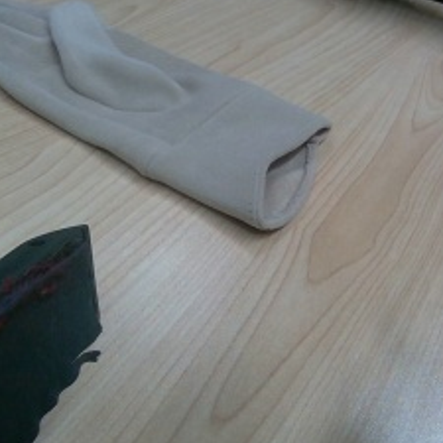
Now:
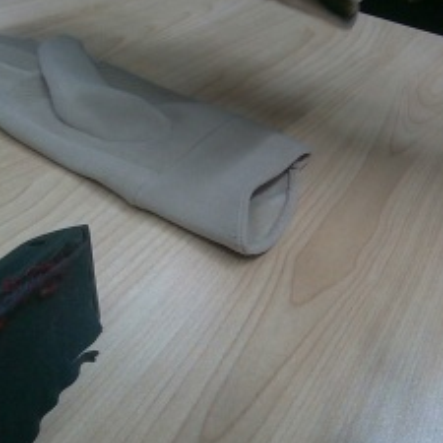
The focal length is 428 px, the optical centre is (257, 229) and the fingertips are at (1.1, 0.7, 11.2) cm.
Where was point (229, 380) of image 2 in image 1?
[242, 358]
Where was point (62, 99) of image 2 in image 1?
[73, 66]
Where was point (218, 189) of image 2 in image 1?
[234, 161]
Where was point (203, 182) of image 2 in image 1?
[218, 154]
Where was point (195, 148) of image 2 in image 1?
[210, 119]
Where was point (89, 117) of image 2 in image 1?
[101, 85]
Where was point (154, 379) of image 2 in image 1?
[165, 354]
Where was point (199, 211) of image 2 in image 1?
[214, 184]
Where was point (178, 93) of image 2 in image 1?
[193, 63]
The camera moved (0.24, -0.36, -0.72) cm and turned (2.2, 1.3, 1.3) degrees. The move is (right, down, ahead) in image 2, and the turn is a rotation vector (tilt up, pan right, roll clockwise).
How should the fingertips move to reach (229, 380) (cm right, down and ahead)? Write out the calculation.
Match in image 1: (242, 358)
Lens distortion: small
With the camera's turn undone = (242, 358) rotated by (-2.2, -1.3, -1.3) degrees = (235, 377)
Shift in x = 235 - 229 = 6 px, too small to triangulate
Depth ≈ 13.4 cm
Right of the camera = (x - centre x) × depth / focal length = (229 - 257) × 13.4 / 428 = -0.9 cm
Down from the camera = (y - centre y) × depth / focal length = (380 - 229) × 13.4 / 428 = 4.7 cm
From the fingertips = (right, down, depth) - fingertips = (-0.9, 4.7, 13.4) - (1.1, 0.7, 11.2) = (-2.0, 4.0, 2.2) cm
Between the fingers? no
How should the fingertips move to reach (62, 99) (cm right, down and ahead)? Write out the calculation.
Match in image 1: (73, 66)
Lens distortion: small
With the camera's turn undone = (73, 66) rotated by (-2.2, -1.3, -1.3) degrees = (61, 87)
Shift in y = 87 - 99 = -12 px
Pixels from centre = 87 - 229 = -142 px
Depth = (focal length × move down - pixels from centre × move ahead) / shift = (428 × (-0.36) - (-142) × (-0.72)) / (-12) = (-154.08 - 102.24) / (-12) = -256.32 / (-12) = 21.4 cm
Right of the camera = (x - centre x) × depth / focal length = (62 - 257) × 21.4 / 428 = -9.8 cm
Down from the camera = (y - centre y) × depth / focal length = (99 - 229) × 21.4 / 428 = -6.5 cm
From the fingertips = (right, down, depth) - fingertips = (-9.8, -6.5, 21.4) - (1.1, 0.7, 11.2) = (-10.9, -7.2, 10.2) cm
Between the fingers? no
